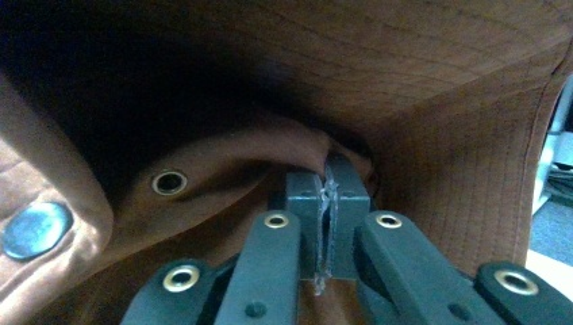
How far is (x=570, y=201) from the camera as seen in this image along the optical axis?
156.1 cm

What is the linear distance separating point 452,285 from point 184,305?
0.166 feet

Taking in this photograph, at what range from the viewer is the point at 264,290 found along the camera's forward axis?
55 millimetres

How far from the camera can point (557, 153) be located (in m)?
1.37

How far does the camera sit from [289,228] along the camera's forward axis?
75mm

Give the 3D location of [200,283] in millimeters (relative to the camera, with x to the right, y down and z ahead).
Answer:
(-17, 24, 59)

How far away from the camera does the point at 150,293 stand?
0.06 metres

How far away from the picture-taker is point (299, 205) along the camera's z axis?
0.09 m

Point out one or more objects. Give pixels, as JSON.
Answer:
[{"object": "brown hat", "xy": [438, 102]}]

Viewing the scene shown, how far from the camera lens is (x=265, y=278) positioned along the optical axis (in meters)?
0.06

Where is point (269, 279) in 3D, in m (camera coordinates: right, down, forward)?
(-0.003, 0.023, 0.058)

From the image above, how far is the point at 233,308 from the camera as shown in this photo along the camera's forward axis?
0.05 m
